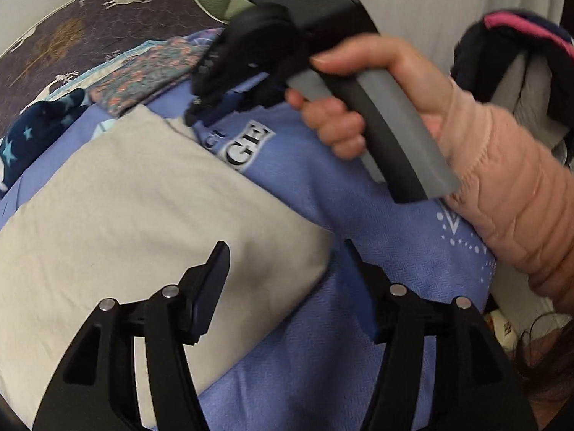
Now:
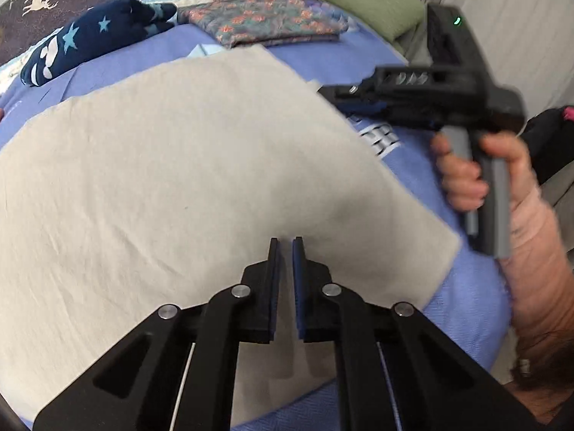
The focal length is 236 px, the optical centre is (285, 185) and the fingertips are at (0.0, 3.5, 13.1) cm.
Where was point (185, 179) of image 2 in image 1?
[92, 244]
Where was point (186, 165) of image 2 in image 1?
[92, 232]
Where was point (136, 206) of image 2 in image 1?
[69, 273]
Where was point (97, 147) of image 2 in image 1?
[43, 239]
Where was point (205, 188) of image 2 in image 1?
[103, 246]
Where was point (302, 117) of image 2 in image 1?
[166, 159]
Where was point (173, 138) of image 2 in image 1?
[83, 215]
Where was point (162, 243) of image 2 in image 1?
[86, 294]
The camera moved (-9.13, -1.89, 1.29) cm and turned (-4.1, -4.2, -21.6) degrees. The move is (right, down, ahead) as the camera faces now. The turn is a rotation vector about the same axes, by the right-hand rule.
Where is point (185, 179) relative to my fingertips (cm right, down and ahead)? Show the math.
Match in image 1: (92, 244)
Lens distortion: too large to triangulate
Depth by eye ~ 14.3 cm
Right of the camera ~ -6.5 cm
Down from the camera ~ -0.4 cm
Offset = (right, down, depth) - fingertips = (-6.5, -0.4, 14.3) - (0.0, 3.5, 13.1) = (-6.5, -3.9, 1.2) cm
Is that point where the fingertips would close? no
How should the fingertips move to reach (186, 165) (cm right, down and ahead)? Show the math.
Match in image 1: (92, 232)
Lens distortion: too large to triangulate
Depth by eye ~ 14.9 cm
Right of the camera ~ -6.7 cm
Down from the camera ~ -1.4 cm
Offset = (right, down, depth) - fingertips = (-6.7, -1.4, 14.9) - (0.0, 3.5, 13.1) = (-6.7, -4.9, 1.8) cm
Is that point where the fingertips would close? no
